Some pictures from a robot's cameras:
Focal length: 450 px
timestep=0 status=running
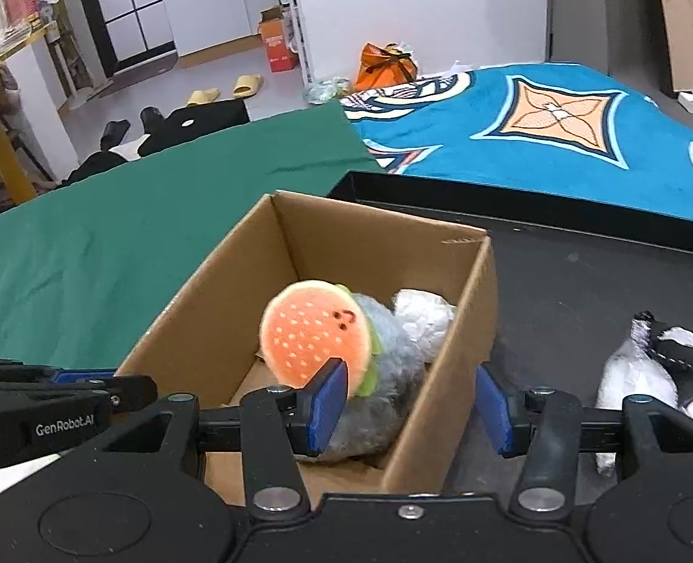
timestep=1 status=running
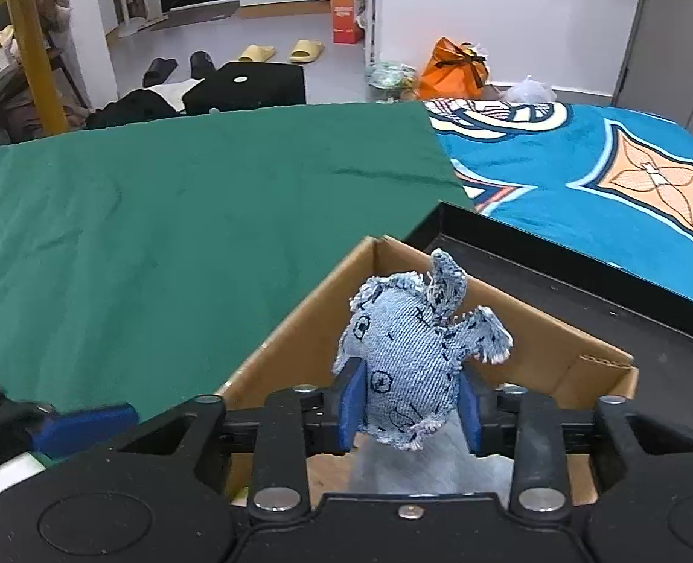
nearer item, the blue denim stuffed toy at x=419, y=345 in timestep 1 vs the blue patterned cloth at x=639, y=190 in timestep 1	The blue denim stuffed toy.
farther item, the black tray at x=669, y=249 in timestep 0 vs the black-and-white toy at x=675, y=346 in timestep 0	The black tray.
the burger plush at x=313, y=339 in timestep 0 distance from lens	179 millimeters.
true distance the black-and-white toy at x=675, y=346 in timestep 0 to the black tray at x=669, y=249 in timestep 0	121 millimeters.
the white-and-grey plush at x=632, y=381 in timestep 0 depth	211 millimeters.
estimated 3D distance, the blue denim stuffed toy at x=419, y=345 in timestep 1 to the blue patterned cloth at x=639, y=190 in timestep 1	430 millimeters.
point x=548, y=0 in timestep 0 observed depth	1320 millimeters.
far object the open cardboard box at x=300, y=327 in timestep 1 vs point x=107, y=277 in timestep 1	Point x=107, y=277 in timestep 1.
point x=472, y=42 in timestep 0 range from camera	1425 millimeters.
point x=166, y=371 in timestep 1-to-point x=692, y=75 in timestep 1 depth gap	616 millimeters.
